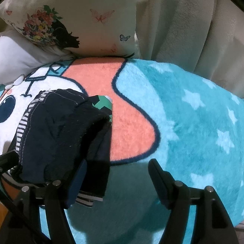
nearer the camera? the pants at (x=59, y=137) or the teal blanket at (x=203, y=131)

the pants

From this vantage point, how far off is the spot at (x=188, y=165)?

roughly 5.6 in

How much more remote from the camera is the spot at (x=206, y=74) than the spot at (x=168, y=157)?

roughly 4.6 in

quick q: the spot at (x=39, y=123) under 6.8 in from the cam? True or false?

true

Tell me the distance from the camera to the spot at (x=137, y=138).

roughly 6.5 in

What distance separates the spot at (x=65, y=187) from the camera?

roughly 2.5 in

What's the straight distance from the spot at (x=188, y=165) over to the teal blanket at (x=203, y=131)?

roughly 2.9 in

